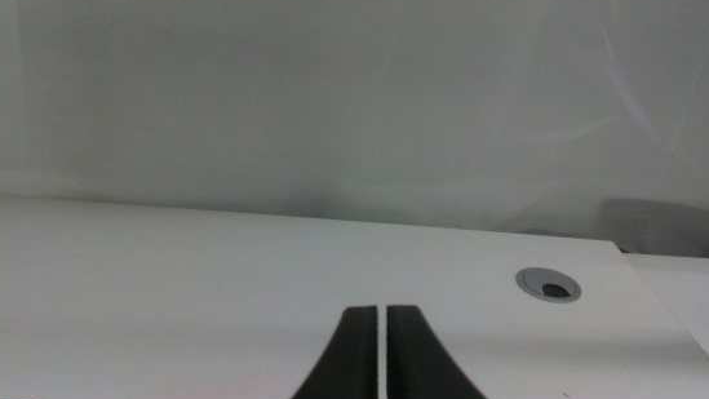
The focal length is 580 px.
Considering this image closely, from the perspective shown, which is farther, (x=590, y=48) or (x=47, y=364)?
(x=590, y=48)

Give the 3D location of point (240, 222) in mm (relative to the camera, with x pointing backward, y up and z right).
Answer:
(-562, -22, -109)

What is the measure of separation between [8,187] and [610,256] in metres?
0.609

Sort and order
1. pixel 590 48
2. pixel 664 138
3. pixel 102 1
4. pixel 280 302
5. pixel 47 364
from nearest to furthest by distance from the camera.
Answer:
pixel 47 364
pixel 280 302
pixel 102 1
pixel 590 48
pixel 664 138

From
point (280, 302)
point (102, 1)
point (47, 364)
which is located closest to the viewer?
point (47, 364)

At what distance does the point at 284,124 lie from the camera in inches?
22.75

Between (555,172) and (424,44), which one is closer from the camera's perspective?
(424,44)

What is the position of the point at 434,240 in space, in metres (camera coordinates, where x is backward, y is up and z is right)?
(-0.578, -0.041, 0.079)

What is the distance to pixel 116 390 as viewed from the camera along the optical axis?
355 mm

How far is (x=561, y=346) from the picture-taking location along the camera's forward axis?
445 millimetres

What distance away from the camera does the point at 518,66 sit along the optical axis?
0.588 m

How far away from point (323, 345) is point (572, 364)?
0.597 feet

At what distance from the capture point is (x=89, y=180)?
0.587 meters

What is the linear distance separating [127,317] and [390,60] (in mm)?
328

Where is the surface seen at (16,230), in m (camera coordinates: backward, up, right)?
(-0.518, -0.027, -0.296)

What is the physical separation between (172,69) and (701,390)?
0.507m

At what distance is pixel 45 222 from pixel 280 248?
214mm

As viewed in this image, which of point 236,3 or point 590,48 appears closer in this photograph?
point 236,3

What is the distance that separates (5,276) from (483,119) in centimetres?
45.5

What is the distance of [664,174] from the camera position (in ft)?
2.197

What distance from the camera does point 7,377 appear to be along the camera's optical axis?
1.158ft

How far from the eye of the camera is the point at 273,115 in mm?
571

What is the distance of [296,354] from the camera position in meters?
0.402
